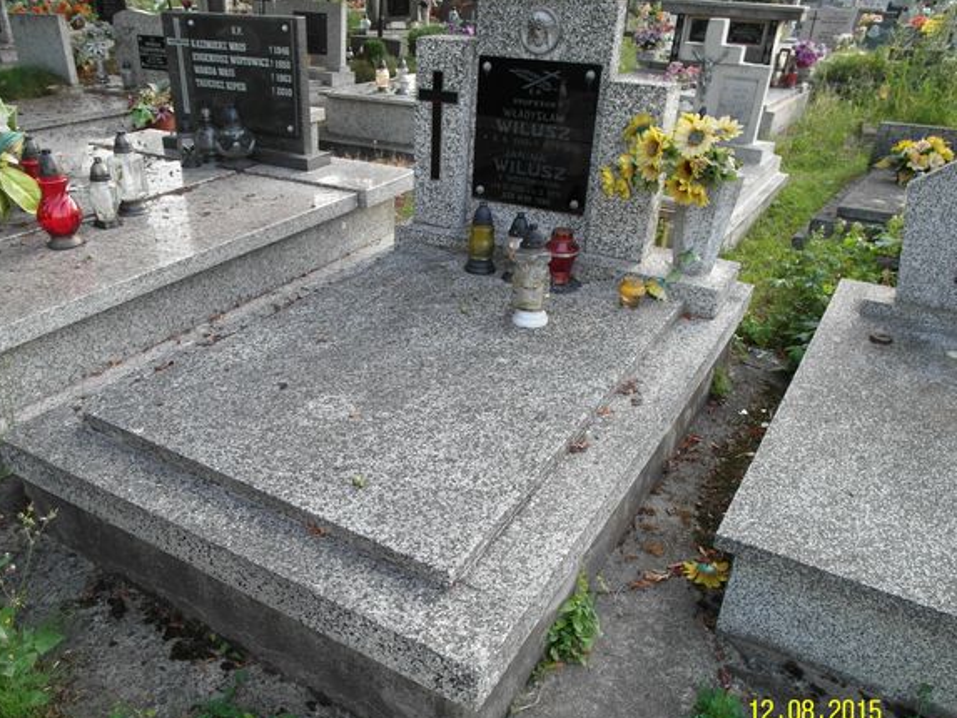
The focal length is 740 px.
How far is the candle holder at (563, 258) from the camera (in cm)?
270.3
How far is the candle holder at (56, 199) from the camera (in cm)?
246.5
